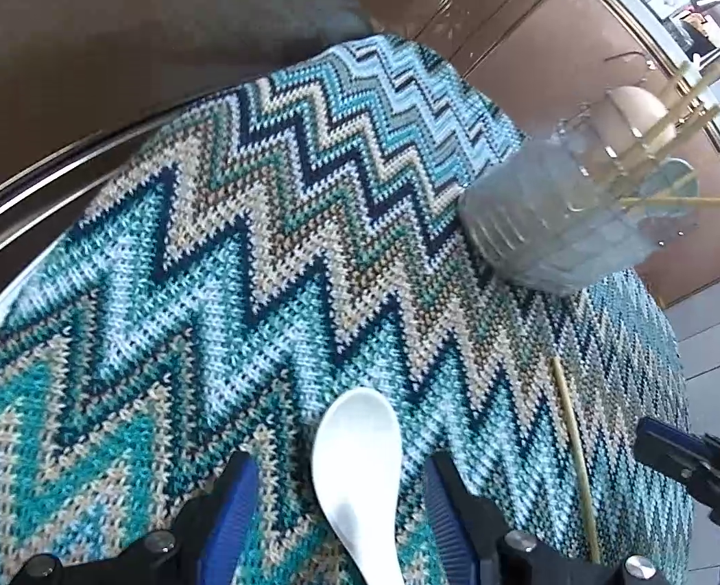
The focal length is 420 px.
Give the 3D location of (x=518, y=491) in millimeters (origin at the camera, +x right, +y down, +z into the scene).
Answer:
(87, 104, 198)

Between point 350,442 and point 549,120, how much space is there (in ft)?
3.672

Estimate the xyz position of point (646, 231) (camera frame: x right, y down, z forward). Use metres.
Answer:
(0.186, -0.046, 0.227)

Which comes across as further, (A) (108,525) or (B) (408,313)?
(B) (408,313)

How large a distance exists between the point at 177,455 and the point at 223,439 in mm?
18

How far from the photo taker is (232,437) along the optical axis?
5.36 inches

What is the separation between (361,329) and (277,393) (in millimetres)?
52

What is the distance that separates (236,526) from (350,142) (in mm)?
226

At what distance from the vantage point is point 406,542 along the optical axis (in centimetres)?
15.1

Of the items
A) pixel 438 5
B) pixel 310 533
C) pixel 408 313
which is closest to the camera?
pixel 310 533

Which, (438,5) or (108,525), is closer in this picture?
(108,525)

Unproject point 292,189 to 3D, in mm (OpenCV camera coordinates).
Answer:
(-33, -53, 207)

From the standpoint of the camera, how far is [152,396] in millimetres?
127

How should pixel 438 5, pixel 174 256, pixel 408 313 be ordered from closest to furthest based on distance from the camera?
1. pixel 174 256
2. pixel 408 313
3. pixel 438 5

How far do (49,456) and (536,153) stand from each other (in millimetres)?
274

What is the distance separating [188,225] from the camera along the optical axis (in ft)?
0.535

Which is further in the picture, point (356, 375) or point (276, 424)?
point (356, 375)

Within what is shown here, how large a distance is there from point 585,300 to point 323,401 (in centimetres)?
29.2

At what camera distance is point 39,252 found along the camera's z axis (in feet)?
0.700

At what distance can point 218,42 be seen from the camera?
0.760 ft

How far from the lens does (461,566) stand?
0.074m

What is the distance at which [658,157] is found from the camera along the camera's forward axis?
172mm

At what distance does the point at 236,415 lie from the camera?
0.140 metres
